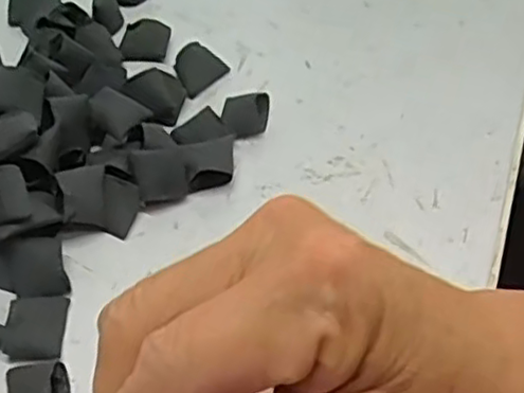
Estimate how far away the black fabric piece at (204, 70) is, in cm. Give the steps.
Edge pixels: (187, 96), (228, 66)
Real size ≈ 4.1 cm
Size in the image = √((228 - 187)² + (96 - 66)²) = 51 px
Focal length ≈ 710 px
Distance from the camera = focal length × real size / size in the image = 710 × 4.1 / 51 = 57.1 cm
